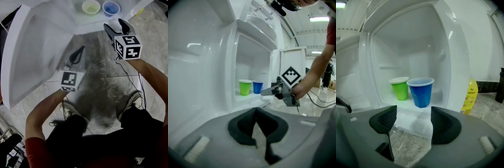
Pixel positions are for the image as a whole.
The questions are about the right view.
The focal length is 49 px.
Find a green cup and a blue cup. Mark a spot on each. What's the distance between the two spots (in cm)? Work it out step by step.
Green cup: pixel (400, 88), depth: about 16.0 cm
Blue cup: pixel (421, 92), depth: about 11.7 cm
Difference in the image plane: about 6.2 cm
Depth difference = 16.0 - 11.7 = 4.3 cm
Total distance = sqrt(difference in the image plane^2 + depth difference^2) = sqrt(6.2^2 + 4.3^2) = 7.5 cm
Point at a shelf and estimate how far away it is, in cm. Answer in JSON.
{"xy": [404, 103], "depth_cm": 16.1}
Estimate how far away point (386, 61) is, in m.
0.20
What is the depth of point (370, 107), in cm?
16.5
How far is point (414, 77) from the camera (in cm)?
26.5
